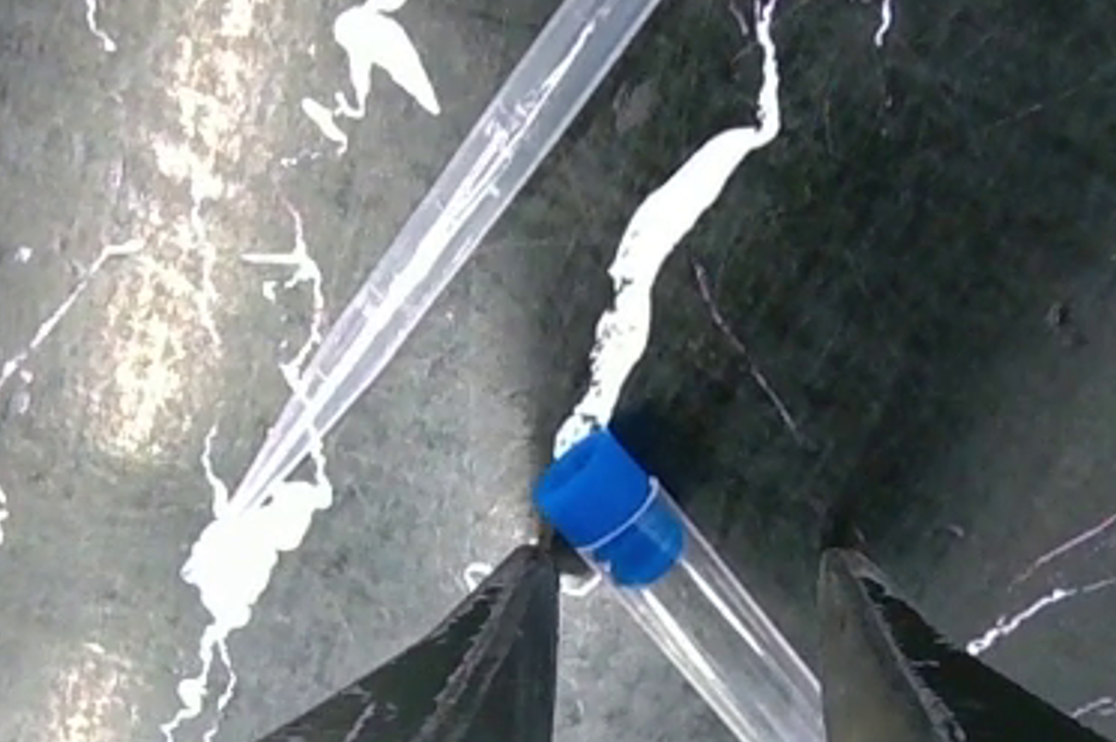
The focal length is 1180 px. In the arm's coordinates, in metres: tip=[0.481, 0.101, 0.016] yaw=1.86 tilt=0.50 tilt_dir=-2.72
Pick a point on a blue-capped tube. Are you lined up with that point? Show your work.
Blue-capped tube: at (605, 504)
Spot straight below the gripper: (694, 565)
Error right in the image ~ -0.010 m
Error up in the image ~ 0.013 m
Image right, in the arm's axes = (cos(yaw), sin(yaw)) = (cos(1.86), sin(1.86)) = (-0.285, 0.958)
Image up, in the arm's axes = (-sin(yaw), cos(yaw)) = (-0.958, -0.285)
Move = error right * image right + error up * image up = -0.010 * (-0.285, 0.958) + 0.013 * (-0.958, -0.285) = (-0.010, -0.013) m
Target = tip + move = (0.481, 0.101) + (-0.010, -0.013) = (0.471, 0.088) m
Distance to move = sqrt((-0.010)**2 + (-0.013)**2) = 0.016 m
Lined up (within 0.02 m)? 0.016 < 0.02, so yes
